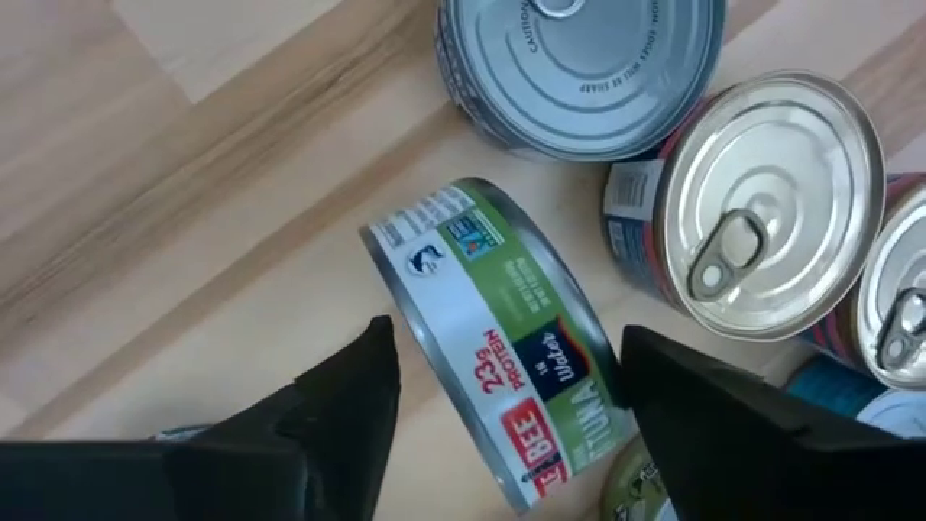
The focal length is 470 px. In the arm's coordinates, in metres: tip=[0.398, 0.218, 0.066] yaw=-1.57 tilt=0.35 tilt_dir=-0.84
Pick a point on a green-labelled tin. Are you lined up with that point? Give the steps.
Green-labelled tin: at (485, 326)
Where the gripper would land: (514, 344)
Offset right in the picture ≈ -0.012 m
Offset up in the picture ≈ 0.010 m
Picture right, in the arm's axes = (cos(yaw), sin(yaw)) = (cos(-1.57), sin(-1.57)) = (0.001, -1.000)
Picture up, in the arm's axes = (-sin(yaw), cos(yaw)) = (1.000, 0.001)
Move = offset right × picture right + offset up × picture up = -0.012 × (0.001, -1.000) + 0.010 × (1.000, 0.001) = (0.010, 0.012) m
New position = tip + move = (0.398, 0.218) + (0.010, 0.012) = (0.408, 0.230) m
Distance to move = √(0.010² + 0.012²) = 0.016 m
Lined up (within 0.02 m)? 0.016 < 0.02, so yes
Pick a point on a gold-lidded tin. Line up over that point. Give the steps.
Gold-lidded tin: at (766, 188)
Where the gripper would land: (514, 344)
Offset right in the picture ≈ 0.093 m
Offset up in the picture ≈ 0.038 m
Picture right, in the arm's axes = (cos(yaw), sin(yaw)) = (cos(-1.57), sin(-1.57)) = (0.001, -1.000)
Picture up, in the arm's axes = (-sin(yaw), cos(yaw)) = (1.000, 0.001)
Move = offset right × picture right + offset up × picture up = 0.093 × (0.001, -1.000) + 0.038 × (1.000, 0.001) = (0.038, -0.093) m
New position = tip + move = (0.398, 0.218) + (0.038, -0.093) = (0.436, 0.125) m
Distance to move = √(0.038² + (-0.093)²) = 0.100 m
Lined up to begin with (within 0.02 m)? 0.100 ≥ 0.02, so no
